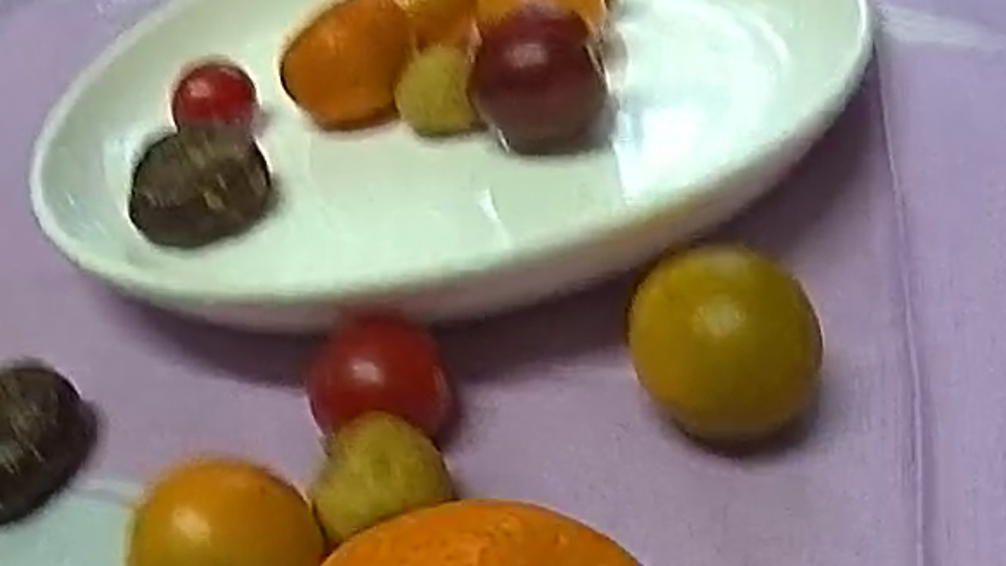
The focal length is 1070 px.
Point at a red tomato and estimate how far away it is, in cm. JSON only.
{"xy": [374, 366], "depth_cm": 21.8}
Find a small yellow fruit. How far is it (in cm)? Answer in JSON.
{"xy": [383, 466], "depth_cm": 20.2}
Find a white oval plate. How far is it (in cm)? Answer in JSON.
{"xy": [740, 30], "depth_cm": 31.7}
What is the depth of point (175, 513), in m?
0.190
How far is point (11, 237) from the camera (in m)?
0.340
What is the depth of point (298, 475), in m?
0.234
